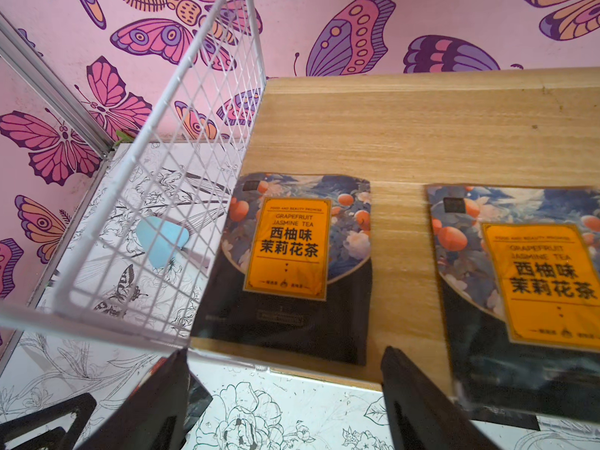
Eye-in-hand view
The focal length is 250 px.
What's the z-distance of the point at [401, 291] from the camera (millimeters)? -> Around 118 mm
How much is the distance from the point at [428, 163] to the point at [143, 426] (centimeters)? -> Around 16 cm
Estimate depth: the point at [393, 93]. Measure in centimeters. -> Around 18 cm
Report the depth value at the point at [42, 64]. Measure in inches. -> Around 16 in
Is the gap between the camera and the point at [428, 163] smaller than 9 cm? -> Nope
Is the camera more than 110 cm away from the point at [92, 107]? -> Nope
